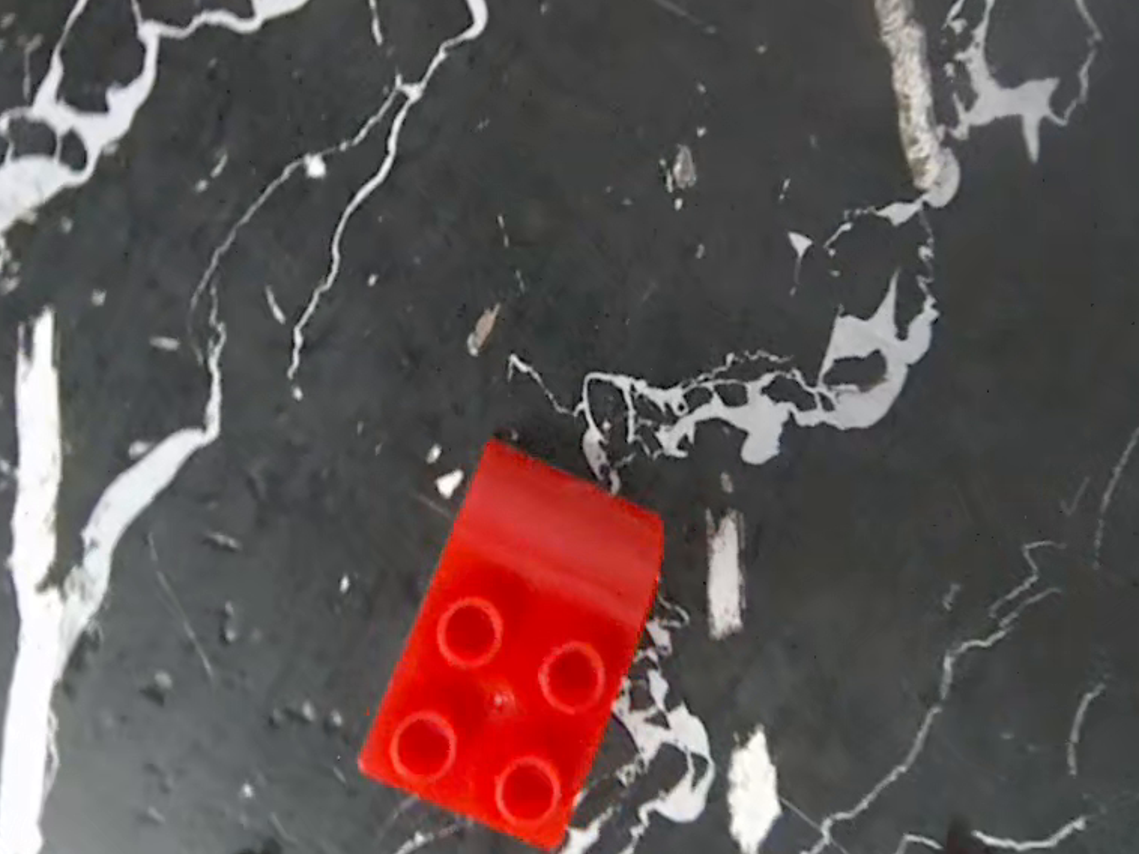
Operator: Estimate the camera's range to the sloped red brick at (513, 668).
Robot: 14.8 centimeters.
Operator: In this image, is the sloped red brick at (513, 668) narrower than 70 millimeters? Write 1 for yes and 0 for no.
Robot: 1
